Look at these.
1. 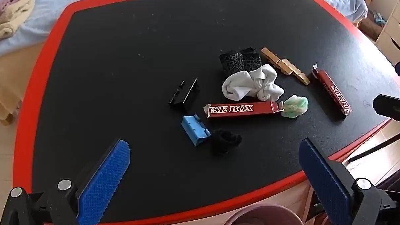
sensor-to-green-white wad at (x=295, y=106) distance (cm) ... 23.8
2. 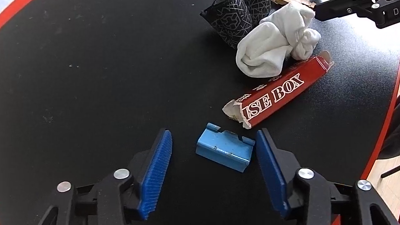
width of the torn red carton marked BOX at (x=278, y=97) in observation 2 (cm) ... 1.8
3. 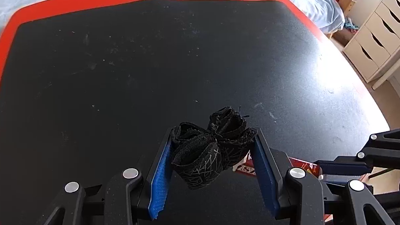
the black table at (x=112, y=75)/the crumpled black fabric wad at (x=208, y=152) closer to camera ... crumpled black fabric wad
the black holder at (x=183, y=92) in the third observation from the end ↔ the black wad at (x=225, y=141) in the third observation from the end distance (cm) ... 9.1
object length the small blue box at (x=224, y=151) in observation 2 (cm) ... 3.2
